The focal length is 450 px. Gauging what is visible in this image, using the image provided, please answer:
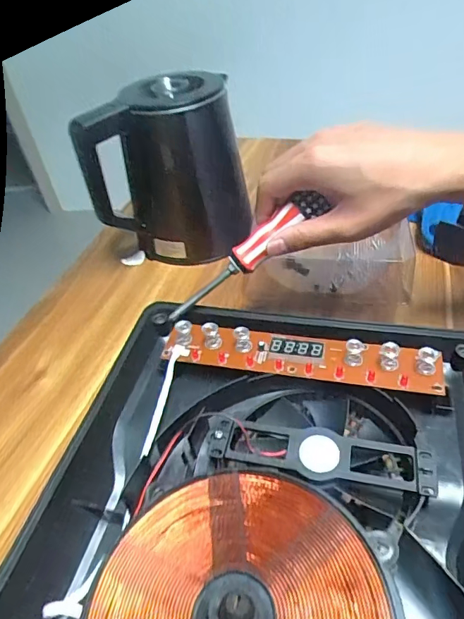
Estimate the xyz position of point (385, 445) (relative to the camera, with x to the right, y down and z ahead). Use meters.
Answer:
(0.098, 0.087, 0.289)

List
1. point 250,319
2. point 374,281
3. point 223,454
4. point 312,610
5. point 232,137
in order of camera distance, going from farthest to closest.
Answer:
1. point 232,137
2. point 374,281
3. point 250,319
4. point 223,454
5. point 312,610

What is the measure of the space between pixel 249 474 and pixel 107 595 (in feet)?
0.33

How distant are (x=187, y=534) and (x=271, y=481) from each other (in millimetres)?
57

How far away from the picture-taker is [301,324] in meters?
0.37

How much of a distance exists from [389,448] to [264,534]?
97 millimetres

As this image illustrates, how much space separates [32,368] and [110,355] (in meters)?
0.08

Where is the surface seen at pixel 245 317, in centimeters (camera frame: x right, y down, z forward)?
(1.1, 0.7, 38.0)

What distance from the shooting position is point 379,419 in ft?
1.06

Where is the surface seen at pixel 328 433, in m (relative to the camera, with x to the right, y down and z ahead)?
(0.065, 0.083, 0.301)

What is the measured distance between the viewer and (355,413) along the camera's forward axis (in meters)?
0.34

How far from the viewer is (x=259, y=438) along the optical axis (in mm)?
306

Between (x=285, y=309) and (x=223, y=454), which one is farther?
(x=285, y=309)

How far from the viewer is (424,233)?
49.4cm

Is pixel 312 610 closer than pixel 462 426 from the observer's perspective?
Yes

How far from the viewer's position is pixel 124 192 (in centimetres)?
52.5

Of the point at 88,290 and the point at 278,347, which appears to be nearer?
the point at 278,347

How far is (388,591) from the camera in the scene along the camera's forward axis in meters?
0.22

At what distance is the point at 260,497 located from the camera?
26.9 cm

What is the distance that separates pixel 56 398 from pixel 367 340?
276mm

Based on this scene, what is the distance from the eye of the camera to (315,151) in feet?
1.04

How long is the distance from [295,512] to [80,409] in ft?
0.70

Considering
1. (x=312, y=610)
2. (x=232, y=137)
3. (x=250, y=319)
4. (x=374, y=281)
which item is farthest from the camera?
(x=232, y=137)
